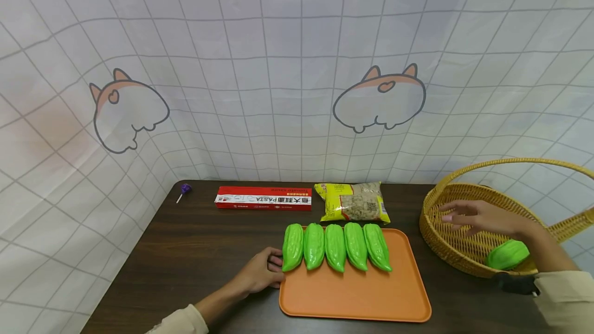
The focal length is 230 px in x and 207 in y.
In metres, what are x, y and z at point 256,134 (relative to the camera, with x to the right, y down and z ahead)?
(-0.108, -0.095, 0.610)

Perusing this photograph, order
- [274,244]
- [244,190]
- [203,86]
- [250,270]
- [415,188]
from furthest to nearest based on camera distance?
1. [415,188]
2. [244,190]
3. [274,244]
4. [203,86]
5. [250,270]

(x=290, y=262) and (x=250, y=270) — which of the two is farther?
(x=290, y=262)

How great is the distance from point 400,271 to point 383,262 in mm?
59

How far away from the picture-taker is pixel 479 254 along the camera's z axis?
547mm

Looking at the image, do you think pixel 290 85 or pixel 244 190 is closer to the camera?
pixel 290 85

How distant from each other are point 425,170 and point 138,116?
78.7 centimetres

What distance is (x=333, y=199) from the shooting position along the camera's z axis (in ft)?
2.08

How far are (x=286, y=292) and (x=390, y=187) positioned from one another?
517 mm

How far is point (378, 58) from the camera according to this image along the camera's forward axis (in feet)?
1.45

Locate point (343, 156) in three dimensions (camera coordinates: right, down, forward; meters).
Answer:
(0.129, -0.036, 0.655)

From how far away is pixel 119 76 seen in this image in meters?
0.49

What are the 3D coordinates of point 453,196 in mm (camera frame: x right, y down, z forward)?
(440, 93, 650)

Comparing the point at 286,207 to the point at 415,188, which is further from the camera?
the point at 415,188

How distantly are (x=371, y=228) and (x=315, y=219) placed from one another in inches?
7.42

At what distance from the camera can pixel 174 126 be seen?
632mm

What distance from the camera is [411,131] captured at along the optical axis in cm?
59.6

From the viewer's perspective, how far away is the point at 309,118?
0.56 m

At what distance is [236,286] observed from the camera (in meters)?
0.42

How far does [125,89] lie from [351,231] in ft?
2.06

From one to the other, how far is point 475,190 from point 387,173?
0.23 meters

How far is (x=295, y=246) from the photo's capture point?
529 mm

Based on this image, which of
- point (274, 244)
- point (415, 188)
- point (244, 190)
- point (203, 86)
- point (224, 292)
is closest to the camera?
point (224, 292)
